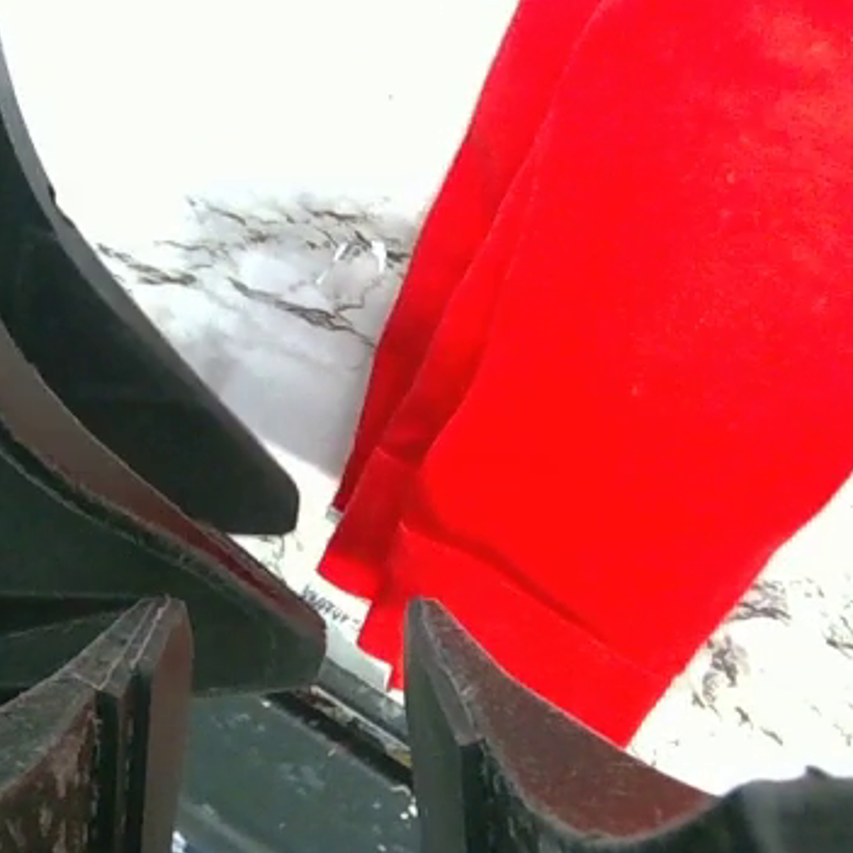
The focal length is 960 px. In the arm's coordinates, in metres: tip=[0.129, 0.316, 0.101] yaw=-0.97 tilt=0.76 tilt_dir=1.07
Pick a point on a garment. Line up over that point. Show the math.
Garment: pixel (820, 134)
Going straight down, the gripper lands at: (409, 544)
Error right in the picture: about 0.071 m
Error up in the picture: about 0.077 m
Picture right, in the arm's axes = (cos(yaw), sin(yaw)) = (cos(-0.97), sin(-0.97)) = (0.565, -0.825)
Picture up, in the arm's axes = (-sin(yaw), cos(yaw)) = (0.825, 0.565)
Move = error right * picture right + error up * picture up = 0.071 * (0.565, -0.825) + 0.077 * (0.825, 0.565) = (0.104, -0.015) m
Target = tip + move = (0.129, 0.316) + (0.104, -0.015) = (0.233, 0.301) m
Length of the move = sqrt(0.104^2 + (-0.015)^2) = 0.105 m
Lined up before the move (within 0.02 m)? 0.105 >= 0.02, so no
